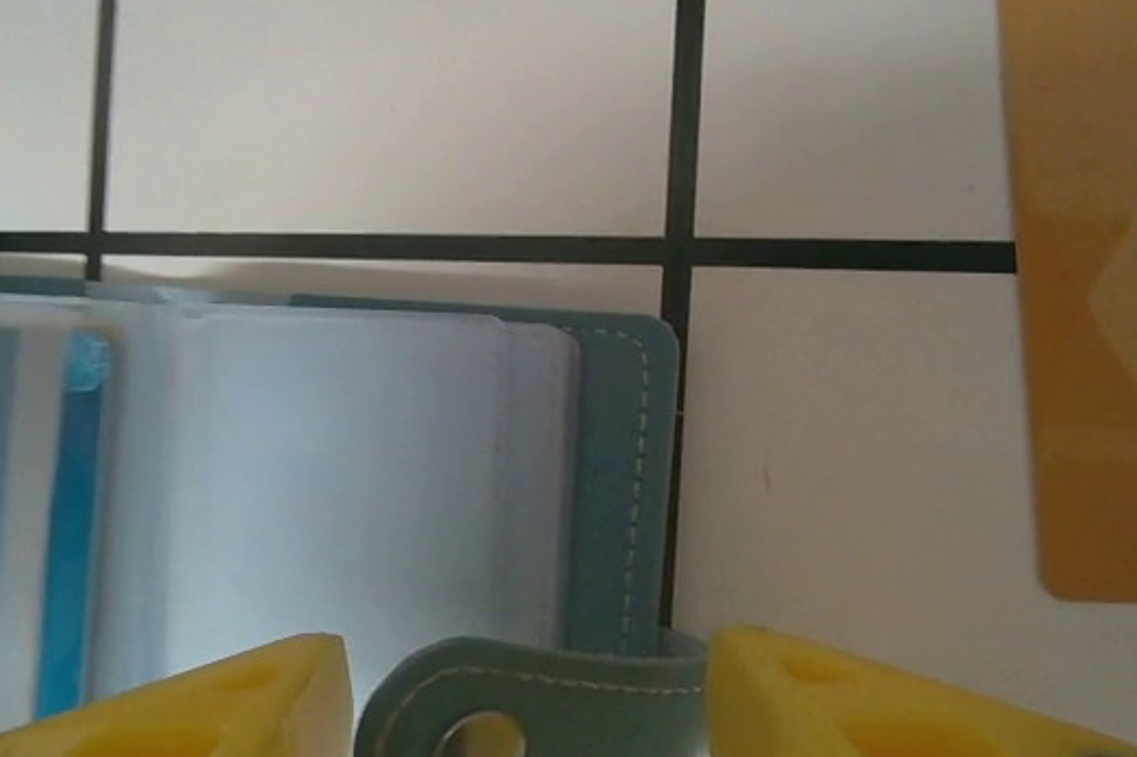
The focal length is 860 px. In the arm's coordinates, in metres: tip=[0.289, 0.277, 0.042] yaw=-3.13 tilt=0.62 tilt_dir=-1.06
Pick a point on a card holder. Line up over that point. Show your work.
Card holder: pixel (359, 482)
Going straight down, the gripper lands at: (546, 660)
Offset right in the image: about -0.035 m
Offset up in the image: about 0.019 m
Image right, in the arm's axes = (cos(yaw), sin(yaw)) = (cos(-3.13), sin(-3.13)) = (-1.000, -0.012)
Image up, in the arm's axes = (-sin(yaw), cos(yaw)) = (0.012, -1.000)
Move = offset right * image right + offset up * image up = -0.035 * (-1.000, -0.012) + 0.019 * (0.012, -1.000) = (0.035, -0.019) m
New position = tip + move = (0.289, 0.277) + (0.035, -0.019) = (0.324, 0.258) m
Length of the move = sqrt(0.035^2 + (-0.019)^2) = 0.040 m
Already lined up (within 0.02 m)? 0.040 >= 0.02, so no
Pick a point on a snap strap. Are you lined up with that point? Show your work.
Snap strap: pixel (532, 742)
Going straight down, the gripper lands at: (546, 660)
Offset right in the image: about -0.002 m
Offset up in the image: about -0.009 m
Image right, in the arm's axes = (cos(yaw), sin(yaw)) = (cos(-3.13), sin(-3.13)) = (-1.000, -0.012)
Image up, in the arm's axes = (-sin(yaw), cos(yaw)) = (0.012, -1.000)
Move = offset right * image right + offset up * image up = -0.002 * (-1.000, -0.012) + (-0.009) * (0.012, -1.000) = (0.002, 0.009) m
New position = tip + move = (0.289, 0.277) + (0.002, 0.009) = (0.291, 0.286) m
Length of the move = sqrt(0.002^2 + 0.009^2) = 0.009 m
Lined up (within 0.02 m)? 0.009 < 0.02, so yes
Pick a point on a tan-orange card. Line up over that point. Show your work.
Tan-orange card: pixel (1112, 244)
Going straight down, the gripper lands at: (546, 660)
Offset right in the image: about 0.065 m
Offset up in the image: about 0.048 m
Image right, in the arm's axes = (cos(yaw), sin(yaw)) = (cos(-3.13), sin(-3.13)) = (-1.000, -0.012)
Image up, in the arm's axes = (-sin(yaw), cos(yaw)) = (0.012, -1.000)
Move = offset right * image right + offset up * image up = 0.065 * (-1.000, -0.012) + 0.048 * (0.012, -1.000) = (-0.064, -0.049) m
New position = tip + move = (0.289, 0.277) + (-0.064, -0.049) = (0.225, 0.228) m
Length of the move = sqrt((-0.064)^2 + (-0.049)^2) = 0.081 m
Already lined up (within 0.02 m)? 0.081 >= 0.02, so no
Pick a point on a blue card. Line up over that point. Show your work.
Blue card: pixel (79, 504)
Going straight down, the gripper lands at: (546, 660)
Offset right in the image: about -0.081 m
Offset up in the image: about 0.016 m
Image right, in the arm's axes = (cos(yaw), sin(yaw)) = (cos(-3.13), sin(-3.13)) = (-1.000, -0.012)
Image up, in the arm's axes = (-sin(yaw), cos(yaw)) = (0.012, -1.000)
Move = offset right * image right + offset up * image up = -0.081 * (-1.000, -0.012) + 0.016 * (0.012, -1.000) = (0.081, -0.015) m
New position = tip + move = (0.289, 0.277) + (0.081, -0.015) = (0.370, 0.262) m
Length of the move = sqrt(0.081^2 + (-0.015)^2) = 0.082 m
Already lined up (within 0.02 m)? 0.082 >= 0.02, so no
